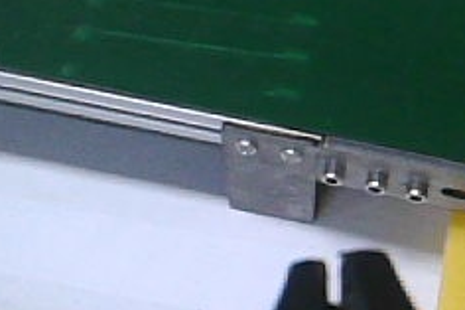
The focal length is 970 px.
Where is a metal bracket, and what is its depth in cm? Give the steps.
Location: (268, 160)
Endpoints: (226, 166), (314, 177)
Span in the image = √((314 − 226)² + (177 − 166)²) = 89 px
Physical span ≈ 3.3 cm
Distance = focal length × physical span ÷ span in the image = 970 × 3.3 ÷ 89 = 36.0 cm
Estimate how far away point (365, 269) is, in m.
0.109
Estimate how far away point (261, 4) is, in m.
0.345
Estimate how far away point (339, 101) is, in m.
0.327
